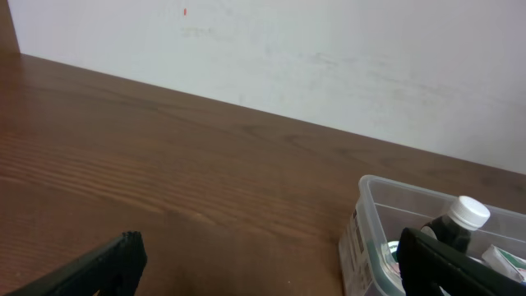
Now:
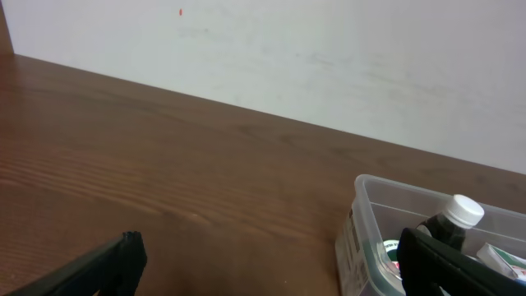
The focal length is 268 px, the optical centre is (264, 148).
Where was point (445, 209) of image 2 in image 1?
[450, 210]
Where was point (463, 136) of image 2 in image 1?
[467, 137]
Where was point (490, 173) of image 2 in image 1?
[495, 174]
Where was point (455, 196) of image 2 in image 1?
[461, 198]
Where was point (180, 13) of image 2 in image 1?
[184, 13]
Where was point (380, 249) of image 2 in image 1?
[385, 250]
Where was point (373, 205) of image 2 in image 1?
[377, 206]
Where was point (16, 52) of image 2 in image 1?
[22, 51]
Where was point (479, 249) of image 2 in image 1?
[484, 251]
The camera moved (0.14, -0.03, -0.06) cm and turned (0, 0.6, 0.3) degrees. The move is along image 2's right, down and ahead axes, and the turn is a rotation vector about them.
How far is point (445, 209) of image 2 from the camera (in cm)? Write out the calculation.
In image 1: (450, 210)
Lens distortion: small
Without the rotation = (450, 210) rotated by (0, -0.6, -0.3) degrees = (446, 209)
Parallax in x = 446 - 445 = 1 px, too small to triangulate
Depth by eye ≈ 27.6 cm
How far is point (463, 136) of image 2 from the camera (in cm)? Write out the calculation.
In image 1: (467, 137)
Lens distortion: small
Without the rotation = (467, 137) rotated by (0, -0.6, -0.3) degrees = (463, 136)
Parallax in x = 463 - 463 = 0 px, too small to triangulate
Depth by eye ≈ 62.9 cm
